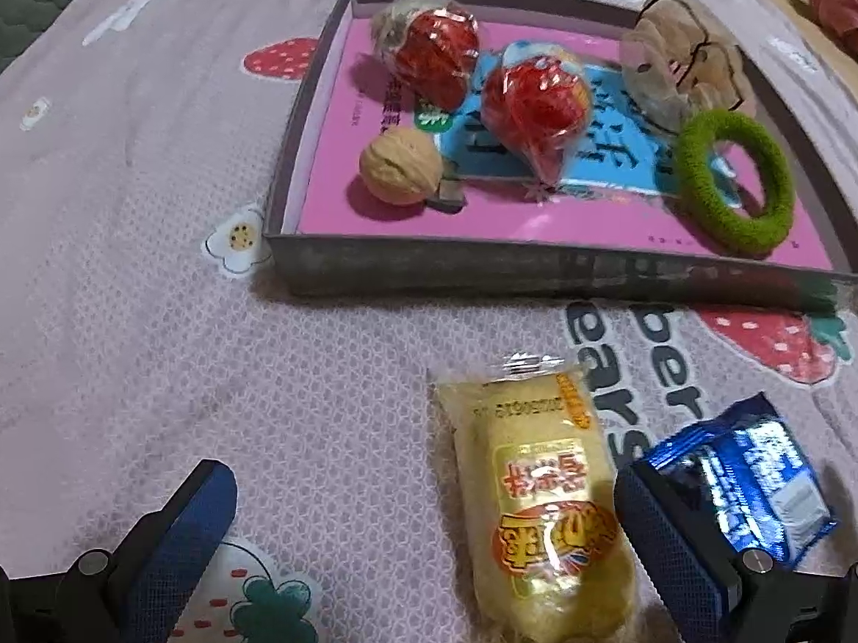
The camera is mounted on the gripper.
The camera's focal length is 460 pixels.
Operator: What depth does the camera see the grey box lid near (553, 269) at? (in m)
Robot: Its depth is about 0.160 m.
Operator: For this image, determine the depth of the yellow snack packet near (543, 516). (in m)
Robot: It's 0.109 m away.
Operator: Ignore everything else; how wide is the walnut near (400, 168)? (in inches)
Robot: Something like 1.3 in.
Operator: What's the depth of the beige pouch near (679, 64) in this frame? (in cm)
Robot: That's 20.7 cm.
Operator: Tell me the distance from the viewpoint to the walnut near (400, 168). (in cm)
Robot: Depth: 16.7 cm.
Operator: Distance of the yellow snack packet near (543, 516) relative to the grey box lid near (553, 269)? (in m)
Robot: I'd say 0.089 m.
